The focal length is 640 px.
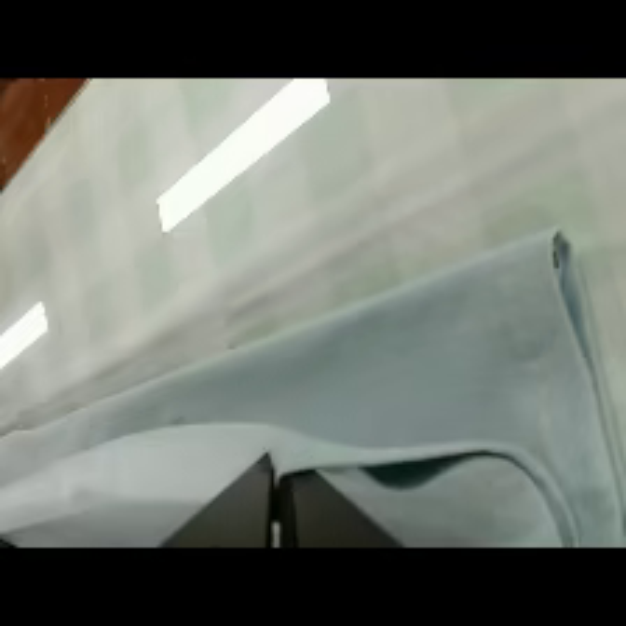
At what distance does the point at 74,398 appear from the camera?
1.596ft

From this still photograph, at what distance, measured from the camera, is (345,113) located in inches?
11.15

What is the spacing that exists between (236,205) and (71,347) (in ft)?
0.70

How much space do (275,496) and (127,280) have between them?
28.3cm

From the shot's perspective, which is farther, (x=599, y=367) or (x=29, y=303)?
(x=29, y=303)

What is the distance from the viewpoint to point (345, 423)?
0.28 metres

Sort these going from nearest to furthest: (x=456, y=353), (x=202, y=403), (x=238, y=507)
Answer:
(x=238, y=507) < (x=456, y=353) < (x=202, y=403)

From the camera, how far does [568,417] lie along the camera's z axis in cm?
21.1

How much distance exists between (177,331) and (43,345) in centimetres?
19.2

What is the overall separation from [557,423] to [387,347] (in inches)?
2.78

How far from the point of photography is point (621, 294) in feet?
0.66

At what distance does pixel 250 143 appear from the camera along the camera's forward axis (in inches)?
13.01

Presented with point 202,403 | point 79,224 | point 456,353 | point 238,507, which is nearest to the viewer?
point 238,507

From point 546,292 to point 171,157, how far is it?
246mm

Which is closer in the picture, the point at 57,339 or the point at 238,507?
the point at 238,507

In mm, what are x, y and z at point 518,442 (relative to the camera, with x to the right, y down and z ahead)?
(86, 33, 222)

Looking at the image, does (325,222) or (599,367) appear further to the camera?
(325,222)

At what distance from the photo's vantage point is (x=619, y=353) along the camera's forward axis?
0.661 ft

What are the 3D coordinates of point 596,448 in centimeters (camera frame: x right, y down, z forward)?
(10.4, 3.2, 20.5)

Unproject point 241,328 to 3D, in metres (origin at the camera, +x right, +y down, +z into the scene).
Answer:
(-0.016, -0.010, 0.339)

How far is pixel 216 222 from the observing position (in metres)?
0.35

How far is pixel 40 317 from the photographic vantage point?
20.81 inches

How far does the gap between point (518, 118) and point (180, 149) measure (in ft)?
0.68
